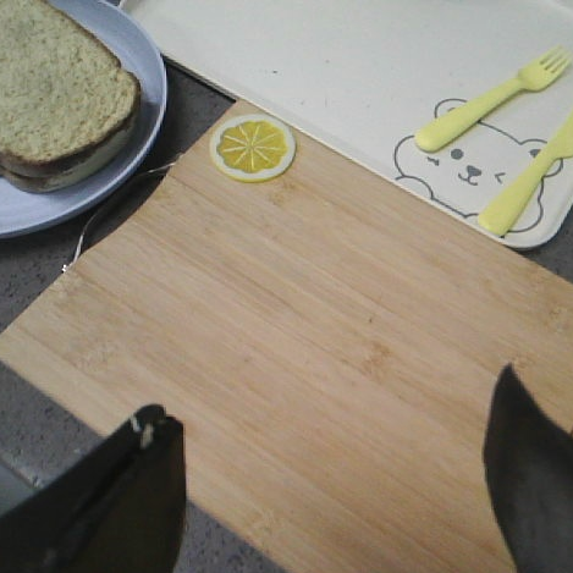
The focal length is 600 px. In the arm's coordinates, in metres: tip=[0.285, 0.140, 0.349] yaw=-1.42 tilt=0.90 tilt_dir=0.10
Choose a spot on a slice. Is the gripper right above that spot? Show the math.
Slice: at (253, 145)
Going straight down, the gripper lands at: (306, 565)
Gap right in the picture ≈ -0.038 m
Gap up in the picture ≈ 0.260 m
Picture right, in the arm's axes = (cos(yaw), sin(yaw)) = (cos(-1.42), sin(-1.42)) = (0.150, -0.989)
Picture up, in the arm's axes = (-sin(yaw), cos(yaw)) = (0.989, 0.150)
Move = gap right * picture right + gap up * picture up = -0.038 * (0.150, -0.989) + 0.260 * (0.989, 0.150) = (0.251, 0.077) m
Goal = tip + move = (0.285, 0.140) + (0.251, 0.077) = (0.536, 0.217) m
Length of the move = sqrt(0.251^2 + 0.077^2) = 0.263 m
Lined up (within 0.02 m)? 0.263 >= 0.02, so no
